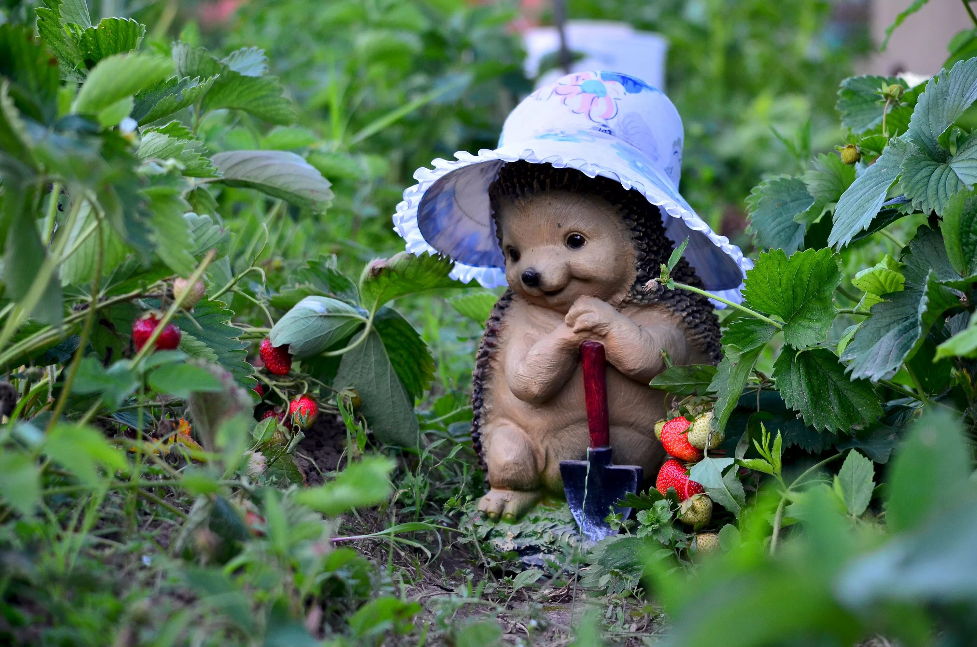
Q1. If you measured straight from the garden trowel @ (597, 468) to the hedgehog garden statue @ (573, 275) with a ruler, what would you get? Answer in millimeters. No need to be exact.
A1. Roughly 166 millimetres.

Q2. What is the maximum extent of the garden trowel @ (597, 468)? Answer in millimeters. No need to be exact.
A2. Around 169 millimetres, longest side.

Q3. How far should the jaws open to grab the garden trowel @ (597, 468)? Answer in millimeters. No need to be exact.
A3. I'd put it at 66 millimetres.

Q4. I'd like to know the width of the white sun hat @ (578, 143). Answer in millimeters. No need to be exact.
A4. Looks like 249 millimetres.

